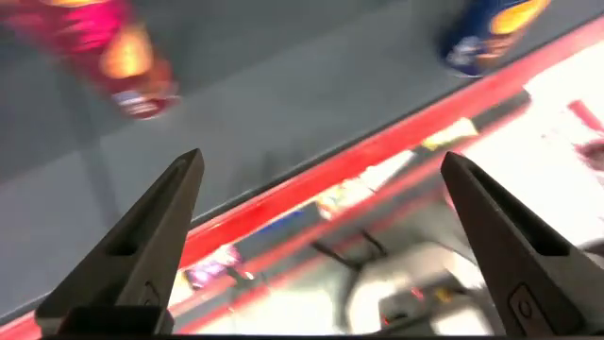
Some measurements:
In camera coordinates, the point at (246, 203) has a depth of thirty centimetres.
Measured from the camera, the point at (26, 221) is thirty-one centimetres away.
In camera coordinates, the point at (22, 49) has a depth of thirty-seven centimetres.
